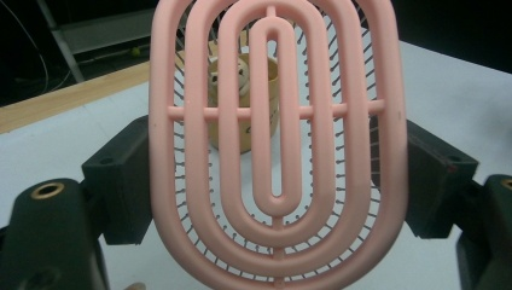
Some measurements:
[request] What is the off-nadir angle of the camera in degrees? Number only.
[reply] 46
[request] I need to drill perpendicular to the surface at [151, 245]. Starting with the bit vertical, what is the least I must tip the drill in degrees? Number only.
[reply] 0
